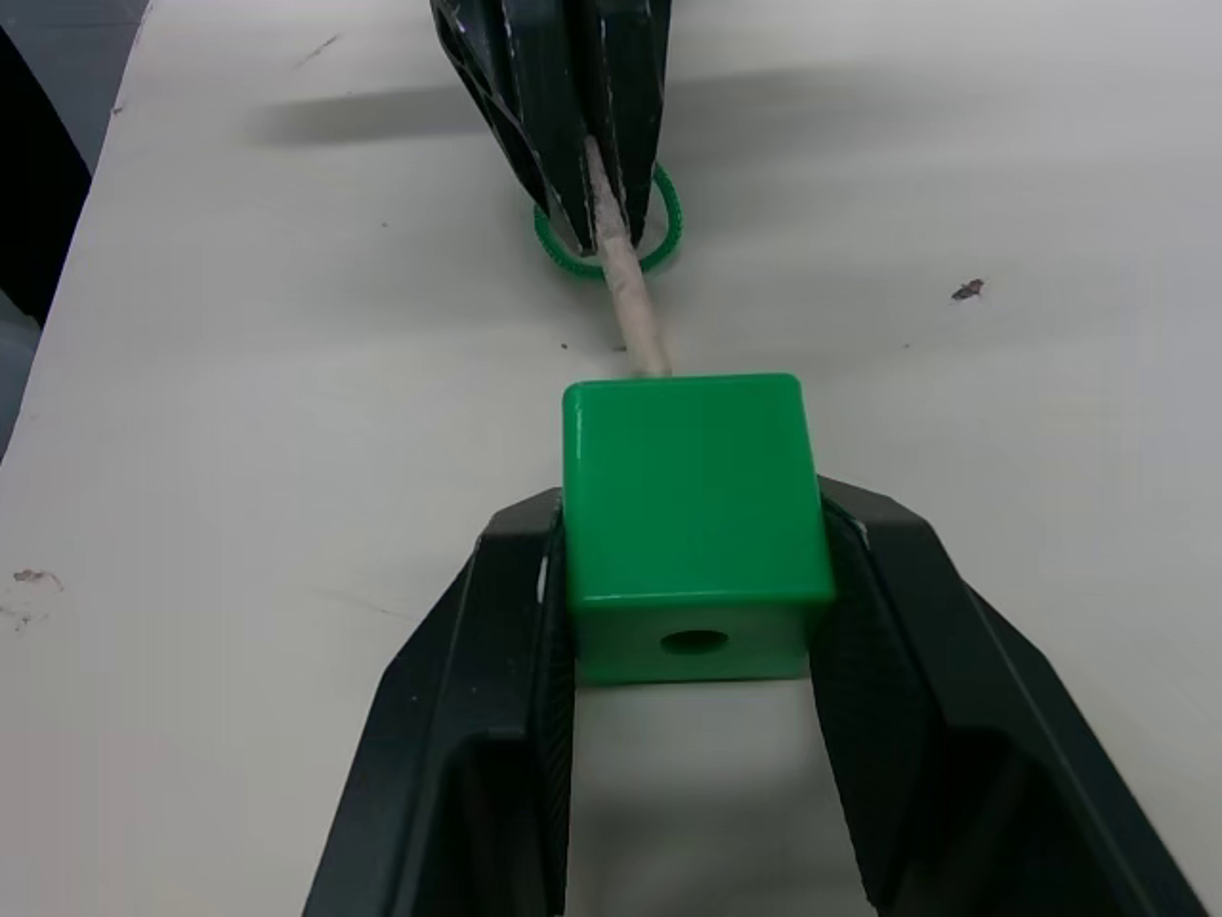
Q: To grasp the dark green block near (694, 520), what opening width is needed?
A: 0.026 meters
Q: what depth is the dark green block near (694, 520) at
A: 0.078 meters
